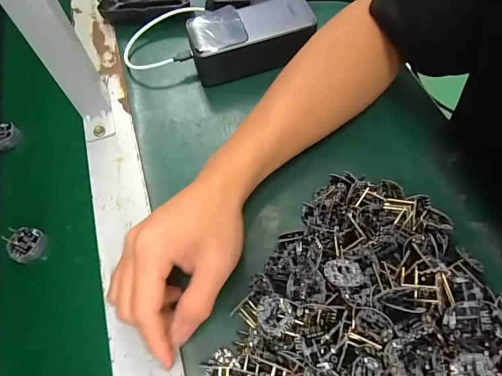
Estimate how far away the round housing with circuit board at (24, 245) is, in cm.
32.9
